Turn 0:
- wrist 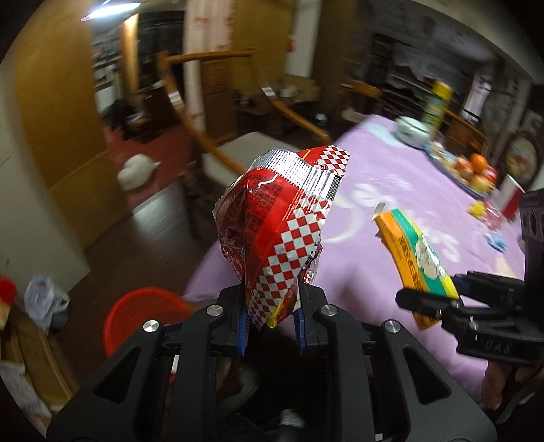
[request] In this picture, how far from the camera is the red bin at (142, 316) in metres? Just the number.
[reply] 0.381
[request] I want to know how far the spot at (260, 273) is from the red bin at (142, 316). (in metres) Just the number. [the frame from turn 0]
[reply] 0.476
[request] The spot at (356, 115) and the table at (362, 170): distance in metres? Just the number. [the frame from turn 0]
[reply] 1.818
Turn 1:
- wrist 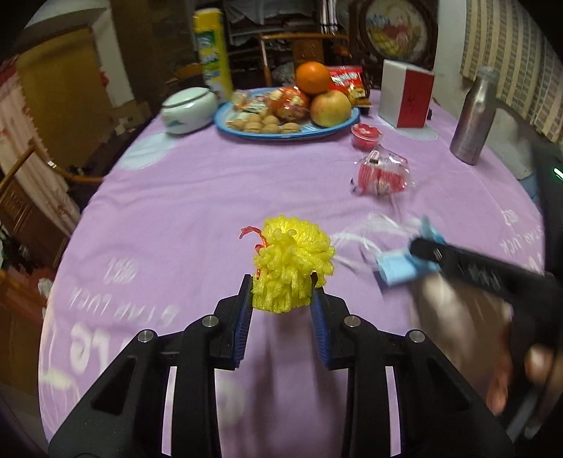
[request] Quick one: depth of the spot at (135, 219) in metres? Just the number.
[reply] 0.267
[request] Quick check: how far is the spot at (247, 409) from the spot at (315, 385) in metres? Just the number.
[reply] 0.059
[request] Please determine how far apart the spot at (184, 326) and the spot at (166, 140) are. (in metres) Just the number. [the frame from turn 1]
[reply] 0.419
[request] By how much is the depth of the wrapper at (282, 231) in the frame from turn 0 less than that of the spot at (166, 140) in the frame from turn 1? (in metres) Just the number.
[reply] 0.351
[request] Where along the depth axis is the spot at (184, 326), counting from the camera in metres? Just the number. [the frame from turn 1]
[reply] 0.174
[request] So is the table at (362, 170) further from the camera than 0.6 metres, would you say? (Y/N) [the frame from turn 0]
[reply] N
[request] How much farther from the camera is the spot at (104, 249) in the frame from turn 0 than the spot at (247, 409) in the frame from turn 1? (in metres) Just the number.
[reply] 0.913
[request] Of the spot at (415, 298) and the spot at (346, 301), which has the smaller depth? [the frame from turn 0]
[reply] spot at (415, 298)
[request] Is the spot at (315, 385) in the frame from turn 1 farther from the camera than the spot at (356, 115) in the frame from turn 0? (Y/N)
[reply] N
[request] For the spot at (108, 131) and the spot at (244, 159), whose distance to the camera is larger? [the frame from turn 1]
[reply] spot at (108, 131)
